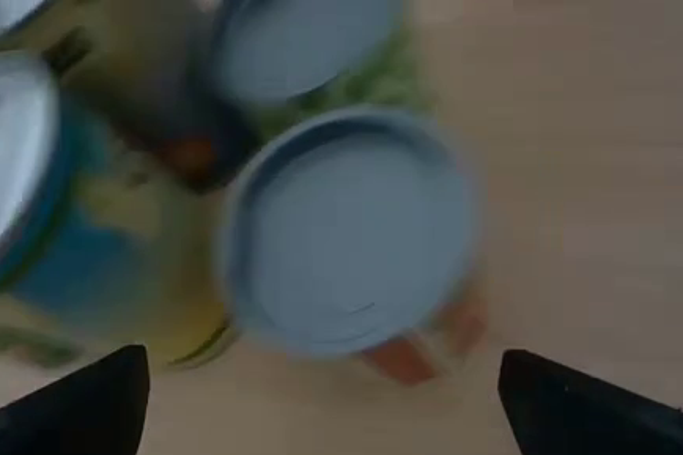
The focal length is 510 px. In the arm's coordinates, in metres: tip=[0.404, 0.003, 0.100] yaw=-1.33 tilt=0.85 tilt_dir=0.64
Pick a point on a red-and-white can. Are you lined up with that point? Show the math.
Red-and-white can: at (350, 229)
Where the gripper would land if lowered straight down: (398, 419)
Gap right in the image ≈ 0.003 m
Gap up in the image ≈ 0.037 m
Image right, in the arm's axes = (cos(yaw), sin(yaw)) = (cos(-1.33), sin(-1.33)) = (0.238, -0.971)
Image up, in the arm's axes = (-sin(yaw), cos(yaw)) = (0.971, 0.238)
Move = gap right × image right + gap up × image up = 0.003 × (0.238, -0.971) + 0.037 × (0.971, 0.238) = (0.037, 0.006) m
Target = tip + move = (0.404, 0.003) + (0.037, 0.006) = (0.441, 0.009) m
Length of the move = √(0.037² + 0.006²) = 0.037 m
Lined up (within 0.02 m)? 0.037 ≥ 0.02, so no
